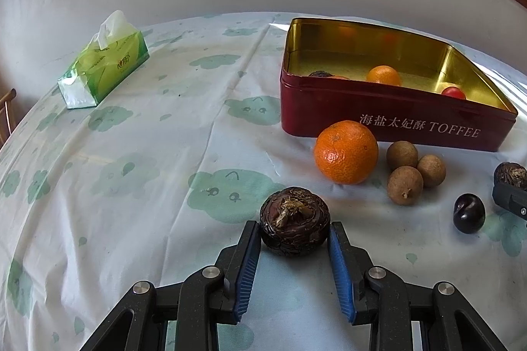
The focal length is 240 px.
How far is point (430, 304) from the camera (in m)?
0.061
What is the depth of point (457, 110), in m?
0.153
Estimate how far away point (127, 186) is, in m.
0.147
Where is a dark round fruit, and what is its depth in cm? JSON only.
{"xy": [469, 211], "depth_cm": 11.8}
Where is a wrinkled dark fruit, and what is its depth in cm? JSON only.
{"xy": [294, 217], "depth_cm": 11.0}
